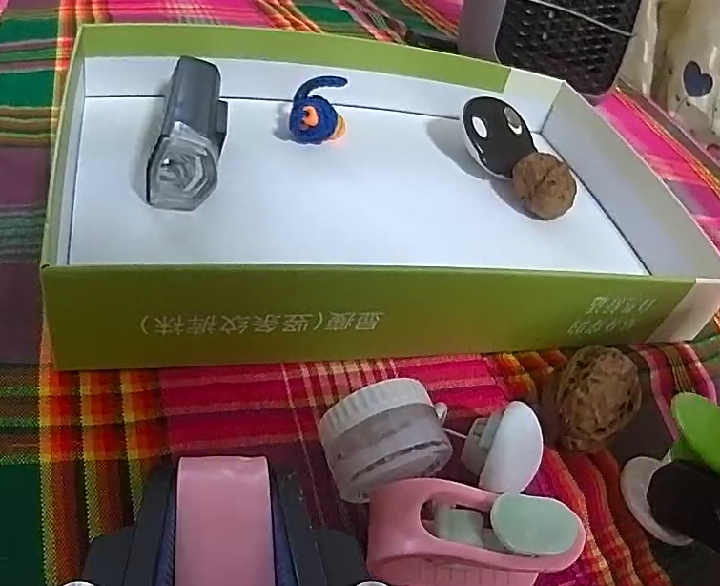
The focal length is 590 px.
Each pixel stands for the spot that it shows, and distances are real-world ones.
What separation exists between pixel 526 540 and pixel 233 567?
0.201ft

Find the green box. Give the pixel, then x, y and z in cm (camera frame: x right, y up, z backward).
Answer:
[318, 316], at (-1.0, -0.6, -13.9)

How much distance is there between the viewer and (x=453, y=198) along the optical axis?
23.2cm

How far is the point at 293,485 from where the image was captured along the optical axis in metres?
0.109

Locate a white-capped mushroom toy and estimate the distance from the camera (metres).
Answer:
(508, 449), 0.129 metres

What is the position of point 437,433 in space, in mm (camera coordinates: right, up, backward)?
(17, -29, -123)

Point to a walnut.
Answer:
(594, 397)

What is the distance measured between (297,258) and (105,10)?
0.230m

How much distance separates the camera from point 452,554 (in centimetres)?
10.8

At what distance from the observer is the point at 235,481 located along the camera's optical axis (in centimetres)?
10.4

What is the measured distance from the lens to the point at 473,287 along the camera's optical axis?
5.80 inches

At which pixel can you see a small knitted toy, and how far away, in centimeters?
(313, 115), 21.7 centimeters

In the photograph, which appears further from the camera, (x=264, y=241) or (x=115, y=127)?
(x=115, y=127)

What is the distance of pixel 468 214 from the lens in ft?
0.745

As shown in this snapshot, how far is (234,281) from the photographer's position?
122 millimetres

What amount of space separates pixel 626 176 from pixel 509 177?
2.41 inches

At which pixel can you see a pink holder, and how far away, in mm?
[461, 535], 115 mm

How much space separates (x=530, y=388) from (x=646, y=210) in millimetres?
125

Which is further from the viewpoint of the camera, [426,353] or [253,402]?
[426,353]

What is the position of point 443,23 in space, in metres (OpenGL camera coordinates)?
(0.075, 0.209, -0.427)

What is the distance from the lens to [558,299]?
0.534 feet

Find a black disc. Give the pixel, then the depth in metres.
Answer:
[494, 130], 0.246 metres

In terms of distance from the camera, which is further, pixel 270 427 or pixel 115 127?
pixel 115 127
